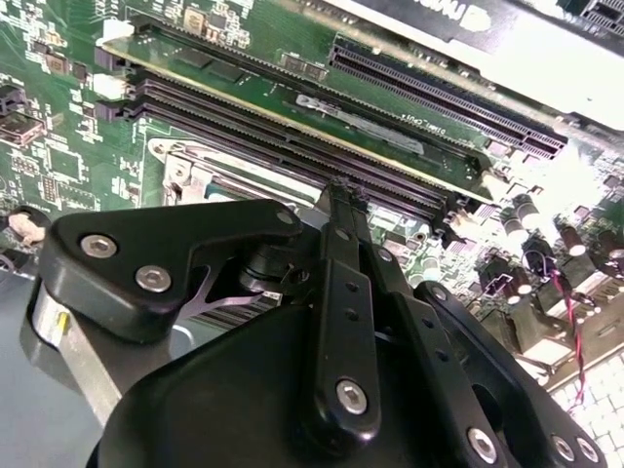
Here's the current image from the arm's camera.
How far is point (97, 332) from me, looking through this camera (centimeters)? 6.9
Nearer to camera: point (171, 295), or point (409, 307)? point (171, 295)
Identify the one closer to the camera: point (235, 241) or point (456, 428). point (456, 428)
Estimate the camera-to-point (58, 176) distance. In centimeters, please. 19.2
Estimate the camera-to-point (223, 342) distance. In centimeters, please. 7.0
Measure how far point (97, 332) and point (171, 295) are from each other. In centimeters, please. 1.5
